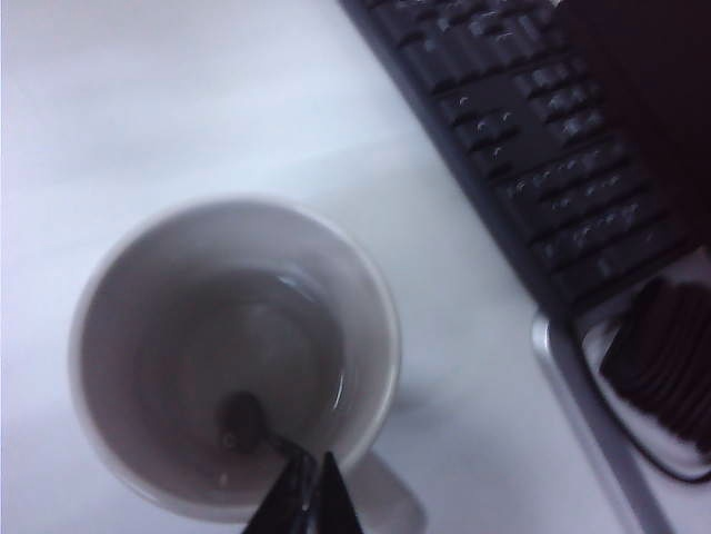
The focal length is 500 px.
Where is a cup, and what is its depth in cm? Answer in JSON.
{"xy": [111, 277], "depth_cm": 13.9}
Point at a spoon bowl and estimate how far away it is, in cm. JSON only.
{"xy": [239, 416], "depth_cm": 20.3}
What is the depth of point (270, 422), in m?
0.209
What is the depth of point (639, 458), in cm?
26.7
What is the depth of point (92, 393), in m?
0.127
